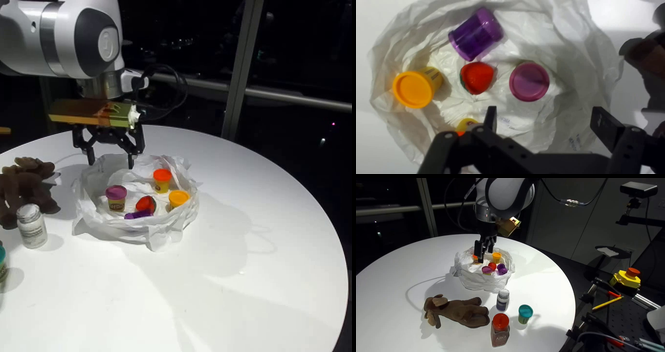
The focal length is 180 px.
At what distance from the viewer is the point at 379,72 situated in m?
0.205

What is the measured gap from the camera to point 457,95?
11.18 inches

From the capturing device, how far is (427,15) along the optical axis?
7.31 inches

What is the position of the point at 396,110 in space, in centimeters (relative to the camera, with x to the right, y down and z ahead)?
(-15.1, 2.9, 23.2)

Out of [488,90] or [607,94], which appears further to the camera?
[488,90]

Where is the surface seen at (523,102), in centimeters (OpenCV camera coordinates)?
(2.0, 2.4, 28.8)

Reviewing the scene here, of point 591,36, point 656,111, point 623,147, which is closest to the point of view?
point 623,147

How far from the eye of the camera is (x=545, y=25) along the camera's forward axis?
234mm

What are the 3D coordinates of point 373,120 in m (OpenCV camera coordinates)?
(-0.246, 0.058, 0.317)

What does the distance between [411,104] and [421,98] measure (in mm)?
17

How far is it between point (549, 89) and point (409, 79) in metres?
0.198

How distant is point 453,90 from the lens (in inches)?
11.09

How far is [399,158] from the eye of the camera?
34.9cm

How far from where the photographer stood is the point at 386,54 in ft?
0.667

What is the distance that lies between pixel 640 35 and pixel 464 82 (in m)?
0.254

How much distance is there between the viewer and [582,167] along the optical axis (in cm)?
8.6

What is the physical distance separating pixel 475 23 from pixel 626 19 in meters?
0.203

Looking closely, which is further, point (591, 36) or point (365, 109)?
point (365, 109)

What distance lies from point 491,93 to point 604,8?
20.0 centimetres

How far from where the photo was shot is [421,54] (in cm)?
24.7

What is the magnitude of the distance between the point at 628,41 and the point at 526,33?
0.484 ft

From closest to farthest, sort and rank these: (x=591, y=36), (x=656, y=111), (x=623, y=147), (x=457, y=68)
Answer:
(x=623, y=147) → (x=591, y=36) → (x=457, y=68) → (x=656, y=111)

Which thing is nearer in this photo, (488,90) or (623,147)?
(623,147)
